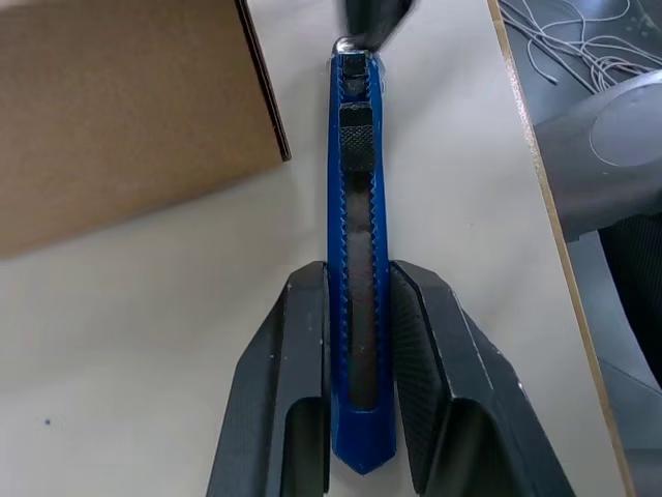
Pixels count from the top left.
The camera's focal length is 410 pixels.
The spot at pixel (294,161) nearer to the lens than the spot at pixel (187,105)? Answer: nope
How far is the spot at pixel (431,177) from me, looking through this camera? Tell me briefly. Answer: The spot at pixel (431,177) sits about 122 millimeters away.
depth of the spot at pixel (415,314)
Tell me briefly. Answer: That's 73 millimeters.
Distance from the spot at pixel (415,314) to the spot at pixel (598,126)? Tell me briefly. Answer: Close to 262 millimeters.
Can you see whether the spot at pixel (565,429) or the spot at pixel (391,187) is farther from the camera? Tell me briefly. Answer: The spot at pixel (391,187), by depth.
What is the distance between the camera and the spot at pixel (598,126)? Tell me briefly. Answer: Close to 261 millimeters.
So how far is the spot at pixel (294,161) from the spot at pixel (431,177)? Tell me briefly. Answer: Just about 42 millimeters.
